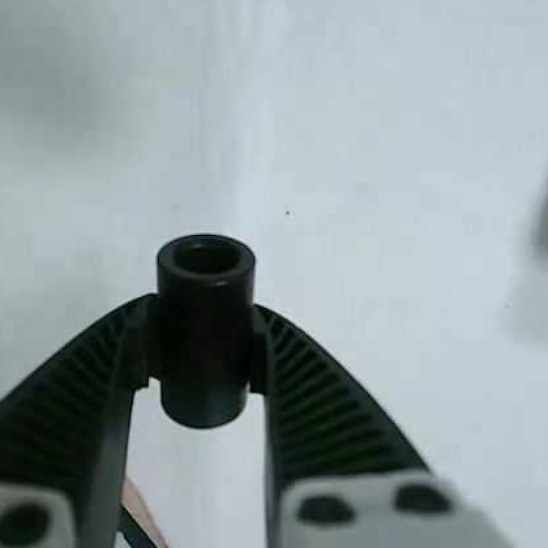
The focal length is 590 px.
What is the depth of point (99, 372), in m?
0.108
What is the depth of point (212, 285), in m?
0.120
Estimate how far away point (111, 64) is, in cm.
18.1
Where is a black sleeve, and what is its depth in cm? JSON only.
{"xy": [208, 328], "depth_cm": 12.4}
